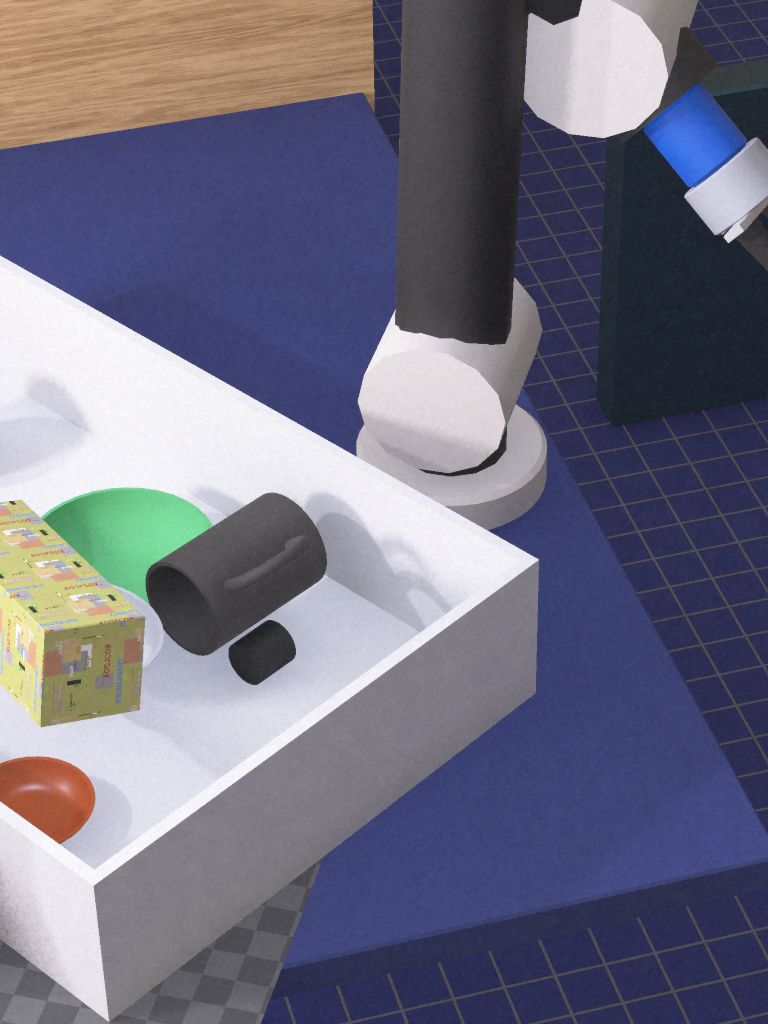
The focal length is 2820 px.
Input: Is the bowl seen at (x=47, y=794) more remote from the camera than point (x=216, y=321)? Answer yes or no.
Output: no
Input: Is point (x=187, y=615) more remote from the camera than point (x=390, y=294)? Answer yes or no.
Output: no
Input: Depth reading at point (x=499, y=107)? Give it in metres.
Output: approximately 1.89 meters
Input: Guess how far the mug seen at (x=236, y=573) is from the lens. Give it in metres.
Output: approximately 1.91 meters
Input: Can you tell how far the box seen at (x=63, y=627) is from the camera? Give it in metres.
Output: approximately 1.73 meters
